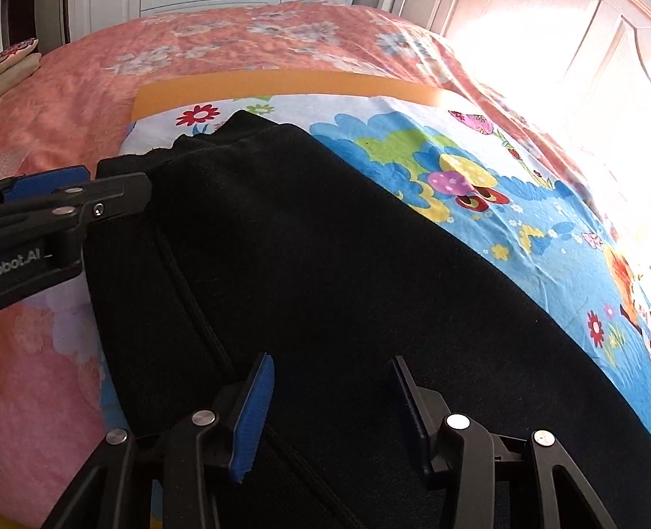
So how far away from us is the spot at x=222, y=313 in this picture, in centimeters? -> 12.1 centimeters
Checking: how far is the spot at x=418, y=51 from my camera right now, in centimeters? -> 59.6 centimeters
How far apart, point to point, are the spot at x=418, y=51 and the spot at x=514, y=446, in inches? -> 32.4 inches
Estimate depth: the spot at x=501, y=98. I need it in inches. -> 22.1 inches
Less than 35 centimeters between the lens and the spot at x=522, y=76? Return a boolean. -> false
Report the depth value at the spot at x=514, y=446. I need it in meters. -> 0.061 meters
